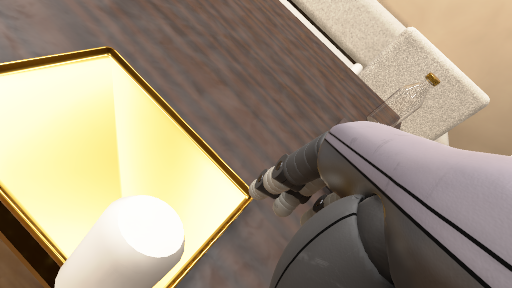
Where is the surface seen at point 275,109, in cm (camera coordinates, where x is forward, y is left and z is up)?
(60.5, -3.9, 6.9)

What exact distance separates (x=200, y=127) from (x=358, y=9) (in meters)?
2.244

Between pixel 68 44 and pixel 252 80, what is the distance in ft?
1.073

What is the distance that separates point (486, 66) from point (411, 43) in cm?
95.6

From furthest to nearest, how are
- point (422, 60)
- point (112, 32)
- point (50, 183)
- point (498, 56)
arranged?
point (498, 56) → point (422, 60) → point (112, 32) → point (50, 183)

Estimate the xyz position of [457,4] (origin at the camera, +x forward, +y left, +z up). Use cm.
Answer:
(209.6, -139.7, 96.7)

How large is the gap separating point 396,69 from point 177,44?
152.2cm

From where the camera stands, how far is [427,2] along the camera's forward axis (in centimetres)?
217.0

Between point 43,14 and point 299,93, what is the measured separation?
0.494 metres

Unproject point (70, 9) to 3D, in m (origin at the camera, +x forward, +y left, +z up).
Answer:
(0.453, 0.278, 0.202)

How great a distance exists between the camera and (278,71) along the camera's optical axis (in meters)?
0.716

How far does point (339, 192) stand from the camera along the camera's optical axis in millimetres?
104

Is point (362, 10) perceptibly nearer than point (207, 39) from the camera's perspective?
No

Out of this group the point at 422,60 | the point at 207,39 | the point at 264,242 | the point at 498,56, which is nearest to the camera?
the point at 264,242

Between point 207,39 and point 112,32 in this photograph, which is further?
point 207,39

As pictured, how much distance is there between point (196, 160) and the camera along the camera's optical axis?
0.408 m

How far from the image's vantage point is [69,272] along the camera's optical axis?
0.717 feet

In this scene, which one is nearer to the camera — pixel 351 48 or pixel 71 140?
pixel 71 140

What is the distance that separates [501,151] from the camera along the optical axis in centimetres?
232.0

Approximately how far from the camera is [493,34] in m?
2.069

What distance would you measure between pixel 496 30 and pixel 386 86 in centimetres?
100.4

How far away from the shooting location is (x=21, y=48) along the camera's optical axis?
0.366 m

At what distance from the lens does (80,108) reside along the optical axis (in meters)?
0.357
